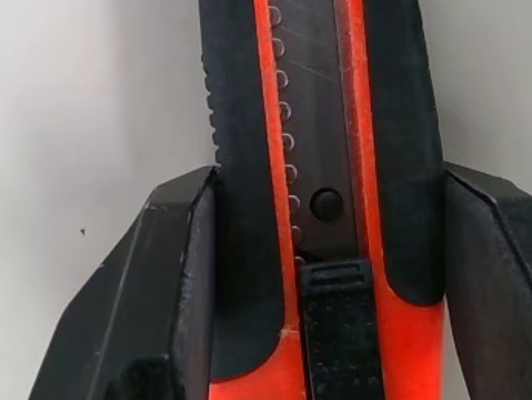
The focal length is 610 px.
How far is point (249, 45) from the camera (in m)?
0.089
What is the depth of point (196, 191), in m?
0.086
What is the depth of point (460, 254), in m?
0.086
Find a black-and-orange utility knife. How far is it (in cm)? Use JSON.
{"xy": [329, 268], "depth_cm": 9.1}
